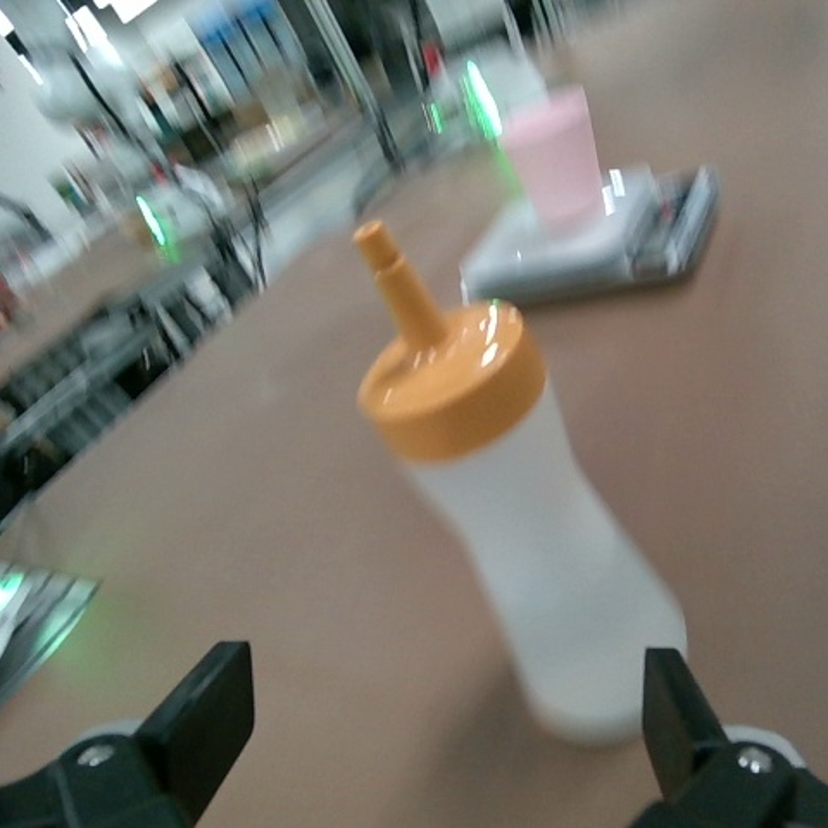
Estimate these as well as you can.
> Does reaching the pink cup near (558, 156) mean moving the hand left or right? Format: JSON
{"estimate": "right"}
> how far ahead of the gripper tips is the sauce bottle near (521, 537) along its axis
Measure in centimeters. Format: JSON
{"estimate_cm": 4.2}
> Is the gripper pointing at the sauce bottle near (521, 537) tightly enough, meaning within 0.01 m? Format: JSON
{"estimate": false}
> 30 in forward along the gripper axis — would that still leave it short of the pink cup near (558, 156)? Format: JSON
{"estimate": false}
